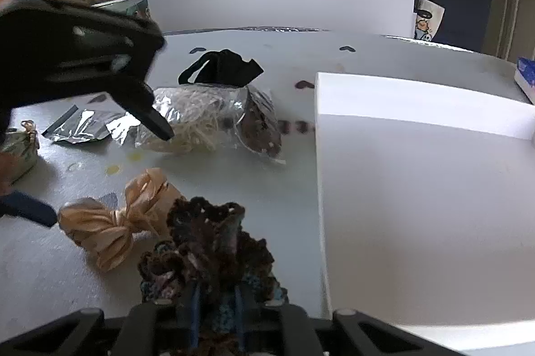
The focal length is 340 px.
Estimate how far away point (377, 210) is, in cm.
25.1
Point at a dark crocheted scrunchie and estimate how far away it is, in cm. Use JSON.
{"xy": [213, 243], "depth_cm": 13.5}
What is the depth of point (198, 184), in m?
0.300
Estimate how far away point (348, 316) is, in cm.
8.4
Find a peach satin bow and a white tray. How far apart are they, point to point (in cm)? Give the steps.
Peach satin bow: pixel (118, 220), depth: about 24.0 cm
White tray: pixel (421, 90), depth: about 30.6 cm
Difference across the image: about 32.6 cm
Depth difference = 30.6 - 24.0 = 6.6 cm
Total distance = sqrt(difference across the image^2 + depth difference^2) = sqrt(32.6^2 + 6.6^2) = 33.3 cm
